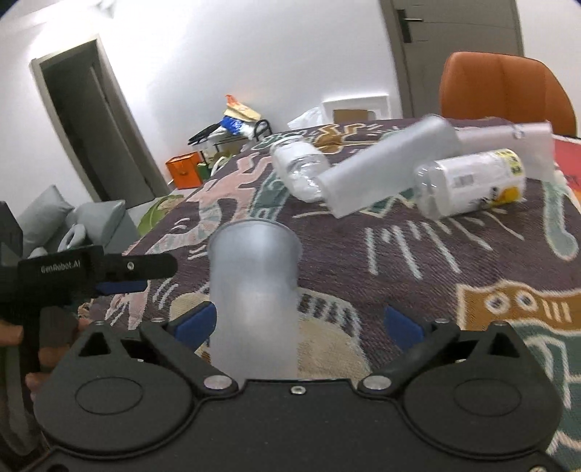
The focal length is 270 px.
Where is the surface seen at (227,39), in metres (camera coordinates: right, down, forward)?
(-0.518, -1.474, 1.532)

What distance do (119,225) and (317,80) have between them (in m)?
1.563

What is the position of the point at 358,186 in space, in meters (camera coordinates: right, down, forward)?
(0.067, -0.060, 0.293)

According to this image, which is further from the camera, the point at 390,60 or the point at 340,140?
the point at 390,60

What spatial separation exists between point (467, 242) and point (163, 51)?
2586 millimetres

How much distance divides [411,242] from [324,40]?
1682 millimetres

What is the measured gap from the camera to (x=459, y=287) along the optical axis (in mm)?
198

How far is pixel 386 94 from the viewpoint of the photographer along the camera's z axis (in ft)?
4.828

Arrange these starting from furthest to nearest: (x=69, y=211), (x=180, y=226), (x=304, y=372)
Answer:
(x=69, y=211)
(x=180, y=226)
(x=304, y=372)

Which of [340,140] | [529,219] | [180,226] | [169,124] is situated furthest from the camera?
[169,124]

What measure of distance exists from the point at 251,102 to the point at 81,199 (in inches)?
65.44

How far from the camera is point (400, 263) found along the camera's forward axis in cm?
24.1

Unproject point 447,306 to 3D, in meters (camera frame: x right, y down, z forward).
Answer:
(0.120, 0.053, 0.189)

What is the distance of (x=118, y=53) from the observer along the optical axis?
175.9cm

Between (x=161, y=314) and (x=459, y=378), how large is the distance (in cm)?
29.8

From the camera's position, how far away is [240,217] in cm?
38.7

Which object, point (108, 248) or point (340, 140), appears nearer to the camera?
point (340, 140)

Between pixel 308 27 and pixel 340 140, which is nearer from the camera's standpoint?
pixel 340 140

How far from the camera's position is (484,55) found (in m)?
0.517

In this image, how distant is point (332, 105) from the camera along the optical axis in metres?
1.645

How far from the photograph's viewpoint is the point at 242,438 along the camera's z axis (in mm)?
39

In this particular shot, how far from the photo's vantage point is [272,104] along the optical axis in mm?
1815

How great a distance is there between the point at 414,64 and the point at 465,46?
0.361 metres
